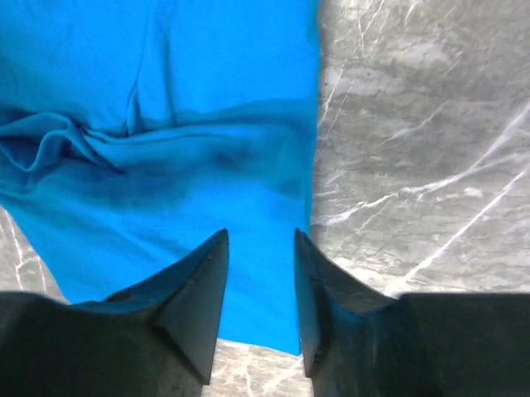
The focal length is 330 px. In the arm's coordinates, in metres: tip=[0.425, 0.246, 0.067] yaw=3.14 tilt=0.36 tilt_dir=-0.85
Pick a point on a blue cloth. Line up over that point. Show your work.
Blue cloth: pixel (159, 119)
Where the gripper would land: (276, 197)
Gap right in the picture ≈ -0.060 m
Gap up in the picture ≈ 0.041 m
Picture right, in the arm's axes = (cos(yaw), sin(yaw)) = (cos(3.14), sin(3.14)) = (-1.000, 0.002)
Picture up, in the arm's axes = (-sin(yaw), cos(yaw)) = (-0.002, -1.000)
Move = gap right * picture right + gap up * picture up = -0.060 * (-1.000, 0.002) + 0.041 * (-0.002, -1.000) = (0.060, -0.041) m
New position = tip + move = (0.425, 0.246) + (0.060, -0.041) = (0.485, 0.205) m
Distance to move = sqrt(0.060^2 + (-0.041)^2) = 0.073 m
Lined up before moving (within 0.02 m)? 0.073 >= 0.02, so no
